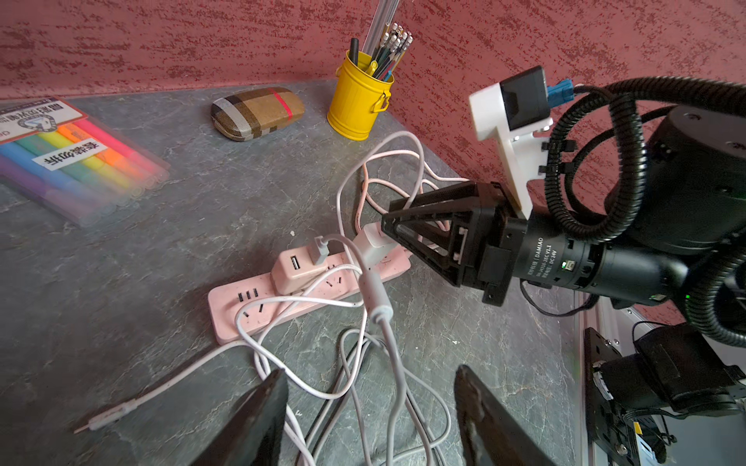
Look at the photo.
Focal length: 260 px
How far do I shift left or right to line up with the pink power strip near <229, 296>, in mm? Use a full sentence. The left/right gap between the gripper fingers and the pink power strip near <229, 296> measures 123 mm to the left.
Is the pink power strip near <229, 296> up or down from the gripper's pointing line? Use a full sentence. In gripper coordinates, the vertical direction toward the pink power strip near <229, 296> is down.
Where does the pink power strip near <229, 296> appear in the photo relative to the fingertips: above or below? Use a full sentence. In the photo, the pink power strip near <229, 296> is above the fingertips.
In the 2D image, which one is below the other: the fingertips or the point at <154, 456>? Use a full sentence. In the 2D image, the point at <154, 456> is below the fingertips.
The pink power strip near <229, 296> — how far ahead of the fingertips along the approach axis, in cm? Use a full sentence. Moving straight along its axis, the tool tip reaches the level of the pink power strip near <229, 296> after 11.8 cm.
